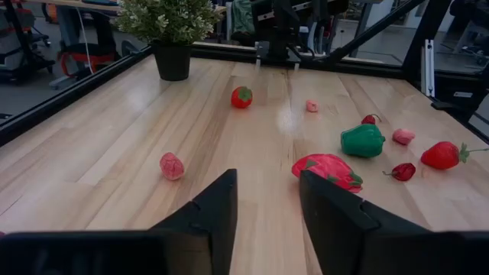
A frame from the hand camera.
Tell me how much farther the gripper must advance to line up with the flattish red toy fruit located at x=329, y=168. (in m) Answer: approx. 0.148 m
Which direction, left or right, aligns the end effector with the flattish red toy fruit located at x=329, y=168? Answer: right
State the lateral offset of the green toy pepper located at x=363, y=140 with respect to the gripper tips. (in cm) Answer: right 15.1 cm
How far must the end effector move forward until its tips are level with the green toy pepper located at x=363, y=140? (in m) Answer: approx. 0.225 m
